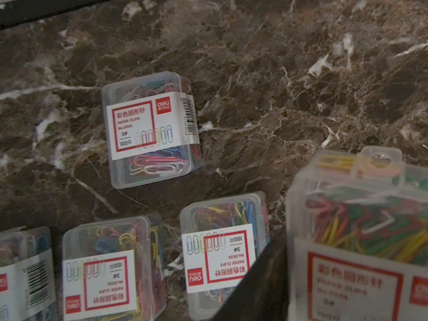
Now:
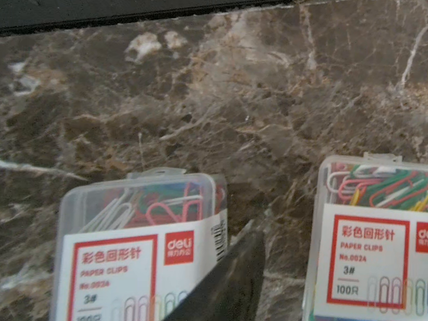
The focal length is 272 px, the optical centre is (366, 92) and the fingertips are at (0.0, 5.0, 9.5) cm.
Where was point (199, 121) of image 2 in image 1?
[170, 50]
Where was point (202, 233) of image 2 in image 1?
[174, 97]
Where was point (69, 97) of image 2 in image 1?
[95, 46]
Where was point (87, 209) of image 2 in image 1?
[115, 97]
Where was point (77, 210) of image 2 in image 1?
[110, 97]
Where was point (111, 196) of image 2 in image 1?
[127, 90]
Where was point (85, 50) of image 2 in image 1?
[98, 17]
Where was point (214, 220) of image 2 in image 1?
[182, 95]
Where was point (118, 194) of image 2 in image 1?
[131, 90]
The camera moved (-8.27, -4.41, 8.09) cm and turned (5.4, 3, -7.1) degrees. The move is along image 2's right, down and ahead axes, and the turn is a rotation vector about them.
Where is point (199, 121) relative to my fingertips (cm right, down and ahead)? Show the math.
In image 1: (170, 50)
Lens distortion: small, but non-square pixels can throw off triangulation
Estimated depth ~ 12.8 cm
Right of the camera = (x - centre x) * depth / focal length = (199 - 366) * 12.8 / 272 = -7.9 cm
Down from the camera = (y - centre y) * depth / focal length = (121 - 92) * 12.8 / 272 = 1.4 cm
Offset = (right, down, depth) - fingertips = (-7.9, 1.4, 12.8) - (0.0, 5.0, 9.5) = (-7.9, -3.6, 3.3) cm
Between the fingers? no
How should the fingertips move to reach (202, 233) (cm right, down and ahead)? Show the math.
In image 1: (174, 97)
Lens distortion: small
Corrected for the turn = (174, 97) rotated by (-5.4, -3, 7.1) degrees = (151, 98)
Disparity in y = 98 - 233 = -135 px
Pixels from centre = 98 - 92 = 6 px
Depth = (focal length * move down - pixels from centre * move ahead) / disparity = (272 * (-4.41) - 6 * 8.09) / (-135) = (-1199.52 - 48.54) / (-135) = -1248.06 / (-135) = 9.2 cm
Right of the camera ~ -5.6 cm
Down from the camera ~ 4.5 cm
Offset = (right, down, depth) - fingertips = (-5.6, 4.5, 9.2) - (0.0, 5.0, 9.5) = (-5.6, -0.5, -0.3) cm
Between the fingers? no
